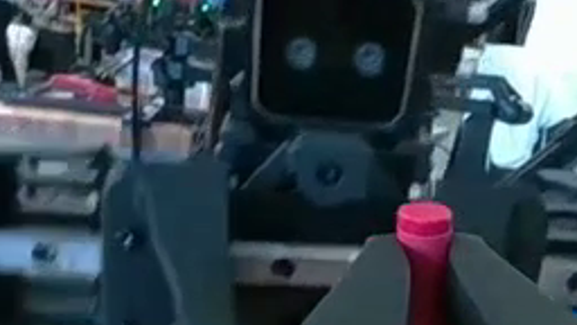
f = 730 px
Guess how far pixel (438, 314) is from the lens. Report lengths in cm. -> about 9.2 cm
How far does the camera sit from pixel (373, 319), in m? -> about 0.076 m
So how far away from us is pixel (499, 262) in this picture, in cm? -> about 9.1 cm
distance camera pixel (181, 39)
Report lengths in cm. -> about 173.8 cm
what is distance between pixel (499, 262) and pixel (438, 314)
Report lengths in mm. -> about 10 mm
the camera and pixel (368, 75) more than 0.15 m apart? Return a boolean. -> true
